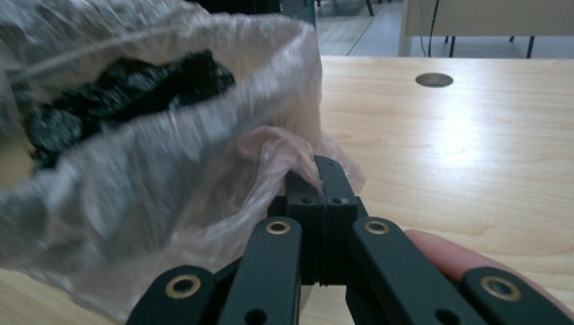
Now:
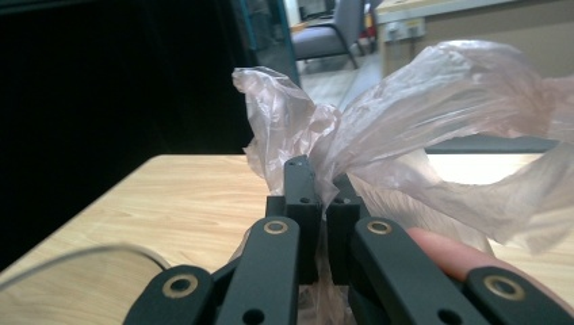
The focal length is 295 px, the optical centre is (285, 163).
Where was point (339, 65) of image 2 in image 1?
[353, 11]
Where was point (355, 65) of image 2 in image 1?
[371, 12]
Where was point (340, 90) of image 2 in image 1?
[353, 35]
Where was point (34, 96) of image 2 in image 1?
out of view
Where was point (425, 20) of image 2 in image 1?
out of view
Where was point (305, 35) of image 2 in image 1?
out of view
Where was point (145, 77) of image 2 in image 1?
out of view
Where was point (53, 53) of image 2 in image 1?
out of view
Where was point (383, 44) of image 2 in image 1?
out of view
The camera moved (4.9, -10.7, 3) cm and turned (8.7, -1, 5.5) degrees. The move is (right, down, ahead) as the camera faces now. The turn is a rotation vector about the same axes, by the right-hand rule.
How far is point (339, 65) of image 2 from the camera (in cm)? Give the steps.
Match in image 1: (353, 11)
Lens distortion: small
With the camera's turn undone = (353, 11) rotated by (-8.7, 1, -5.5) degrees = (342, 58)
Disparity in y = 58 - 65 = -7 px, too small to triangulate
Estimated depth: about 341.1 cm
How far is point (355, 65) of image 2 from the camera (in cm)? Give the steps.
Match in image 1: (371, 12)
Lens distortion: small
With the camera's turn undone = (371, 12) rotated by (-8.7, 1, -5.5) degrees = (359, 57)
Disparity in y = 57 - 65 = -8 px, too small to triangulate
Estimated depth: about 324.8 cm
